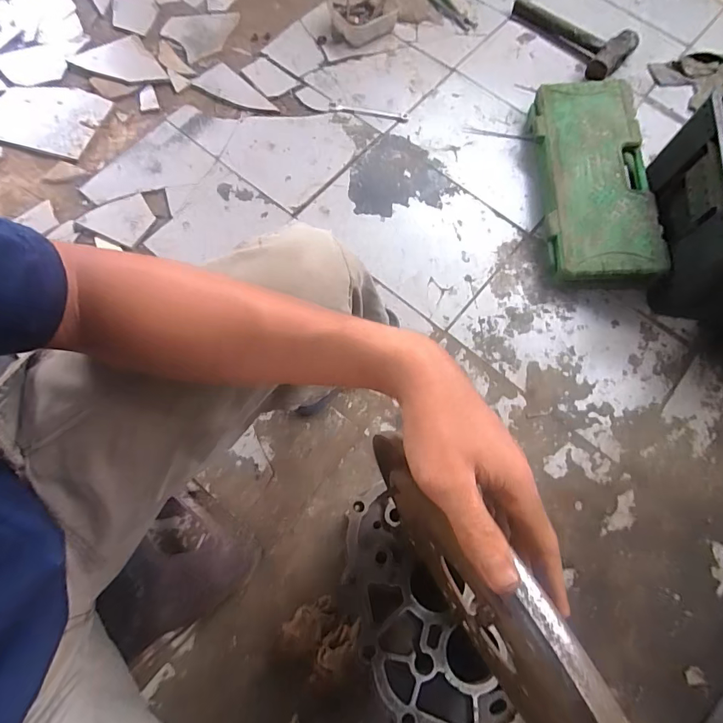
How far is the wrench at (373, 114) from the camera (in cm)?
103.2
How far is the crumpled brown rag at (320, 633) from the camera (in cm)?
64.7
